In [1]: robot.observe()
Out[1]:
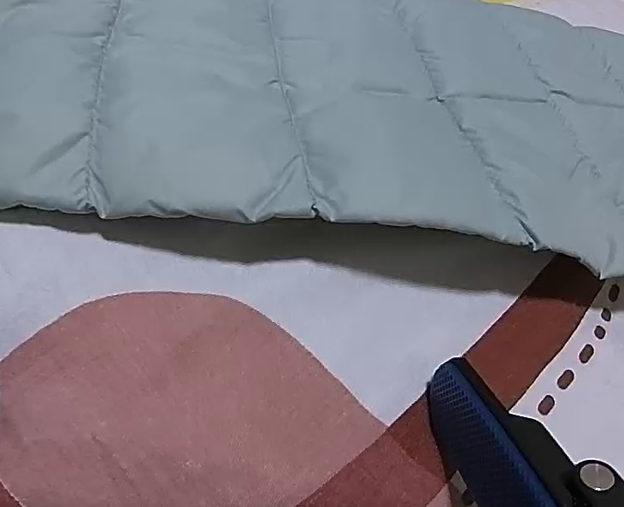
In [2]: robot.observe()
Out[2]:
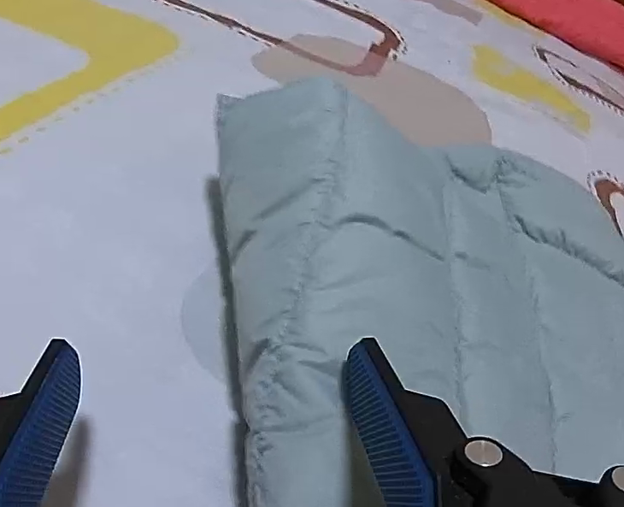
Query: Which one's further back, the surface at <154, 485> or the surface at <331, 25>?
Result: surface at <331, 25>
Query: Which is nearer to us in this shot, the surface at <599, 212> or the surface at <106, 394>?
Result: surface at <106, 394>
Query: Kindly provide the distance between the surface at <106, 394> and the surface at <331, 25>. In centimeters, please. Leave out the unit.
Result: 44.8
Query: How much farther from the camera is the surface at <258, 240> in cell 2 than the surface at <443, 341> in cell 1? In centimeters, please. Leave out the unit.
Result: 4.8
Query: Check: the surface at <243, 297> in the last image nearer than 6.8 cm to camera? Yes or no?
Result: no
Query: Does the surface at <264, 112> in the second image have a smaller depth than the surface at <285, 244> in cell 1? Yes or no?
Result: no
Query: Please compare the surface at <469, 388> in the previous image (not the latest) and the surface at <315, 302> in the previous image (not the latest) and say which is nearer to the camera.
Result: surface at <469, 388> in the previous image (not the latest)
